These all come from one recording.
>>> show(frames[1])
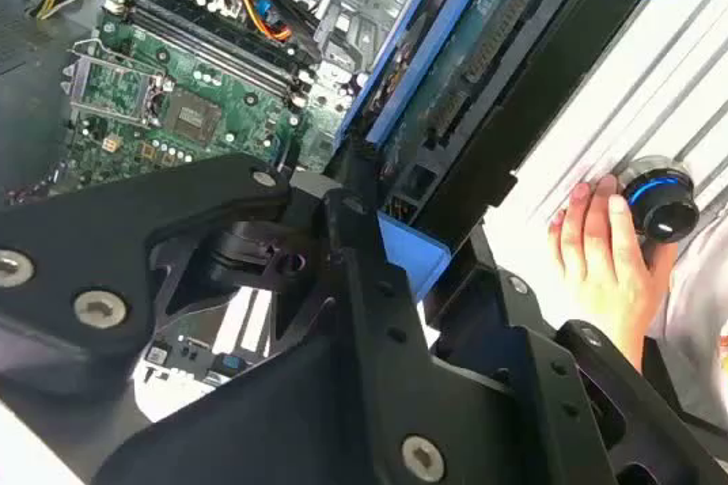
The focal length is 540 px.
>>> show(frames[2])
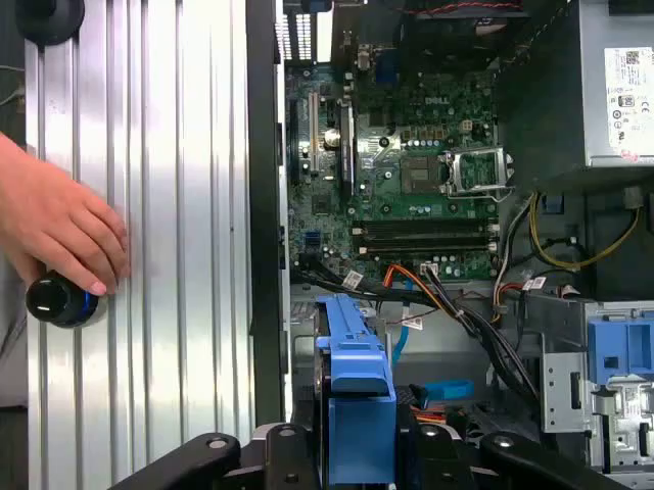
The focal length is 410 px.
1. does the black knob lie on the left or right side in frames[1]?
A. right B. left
A.
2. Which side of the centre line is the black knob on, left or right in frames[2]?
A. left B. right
A.
